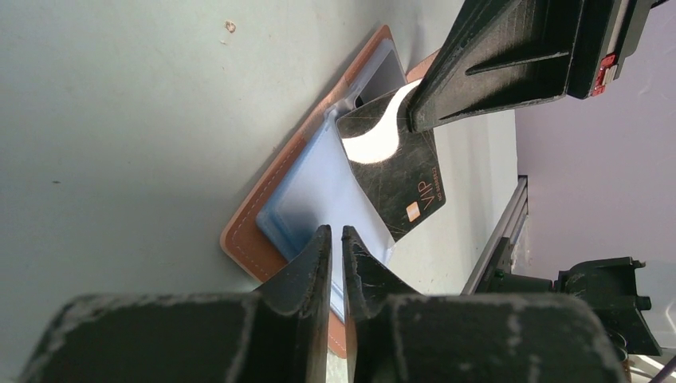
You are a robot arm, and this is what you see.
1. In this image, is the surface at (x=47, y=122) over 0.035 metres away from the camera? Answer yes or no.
Yes
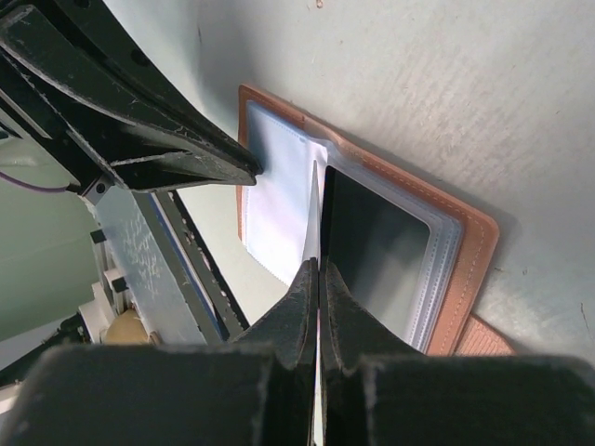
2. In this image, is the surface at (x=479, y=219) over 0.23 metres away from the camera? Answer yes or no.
No
